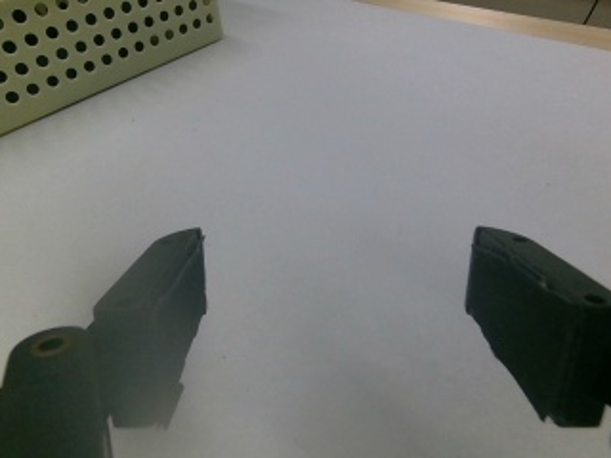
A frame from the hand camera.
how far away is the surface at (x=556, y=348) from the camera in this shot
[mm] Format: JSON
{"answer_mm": 72}
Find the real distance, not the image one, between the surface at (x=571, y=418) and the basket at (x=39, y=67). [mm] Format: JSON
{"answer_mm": 366}
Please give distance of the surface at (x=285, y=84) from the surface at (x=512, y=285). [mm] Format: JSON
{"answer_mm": 273}
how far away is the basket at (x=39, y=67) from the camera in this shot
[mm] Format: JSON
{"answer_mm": 300}
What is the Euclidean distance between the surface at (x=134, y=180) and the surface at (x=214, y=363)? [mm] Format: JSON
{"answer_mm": 140}
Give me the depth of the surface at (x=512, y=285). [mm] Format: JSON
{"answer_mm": 83}
